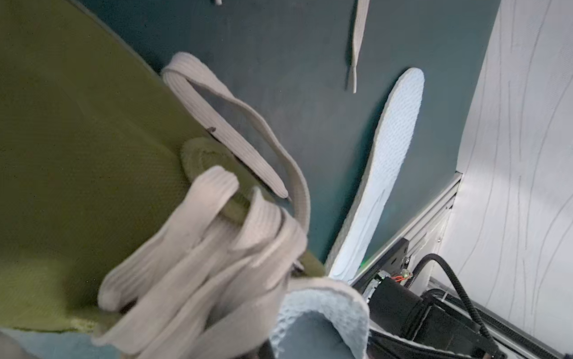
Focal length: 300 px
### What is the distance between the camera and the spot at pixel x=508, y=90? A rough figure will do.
Around 53 cm.

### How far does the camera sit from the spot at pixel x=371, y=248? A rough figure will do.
It's about 43 cm away.

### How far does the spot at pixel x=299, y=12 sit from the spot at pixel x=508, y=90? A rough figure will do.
About 48 cm, straight-line.

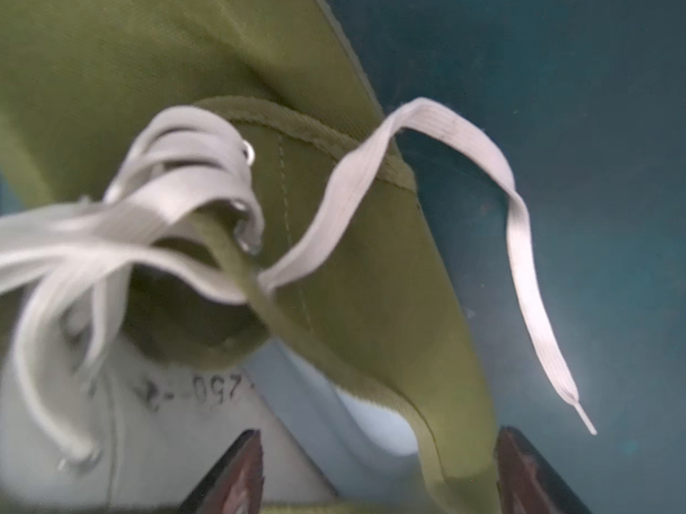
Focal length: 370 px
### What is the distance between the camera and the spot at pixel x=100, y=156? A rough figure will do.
Around 10 cm.

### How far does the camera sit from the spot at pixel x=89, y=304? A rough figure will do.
It's about 8 cm away.

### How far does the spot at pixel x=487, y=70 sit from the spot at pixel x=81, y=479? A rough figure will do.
About 17 cm, straight-line.

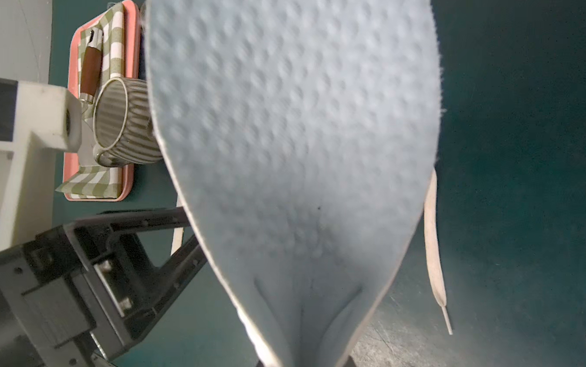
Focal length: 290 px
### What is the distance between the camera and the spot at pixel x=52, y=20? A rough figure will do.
Around 73 cm.

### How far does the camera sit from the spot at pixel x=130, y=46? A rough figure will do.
It's about 49 cm away.

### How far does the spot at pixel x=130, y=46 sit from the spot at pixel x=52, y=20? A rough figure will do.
About 42 cm, straight-line.

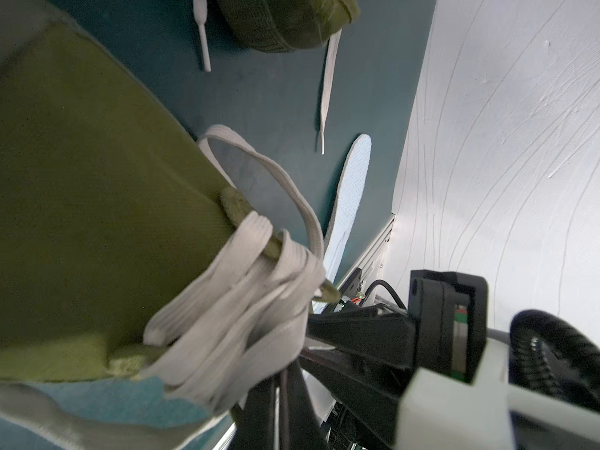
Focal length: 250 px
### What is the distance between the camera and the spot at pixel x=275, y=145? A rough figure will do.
Around 20 cm.

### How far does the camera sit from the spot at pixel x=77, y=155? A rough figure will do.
It's about 8 cm away.

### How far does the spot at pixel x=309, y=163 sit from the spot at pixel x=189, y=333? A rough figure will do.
About 20 cm, straight-line.

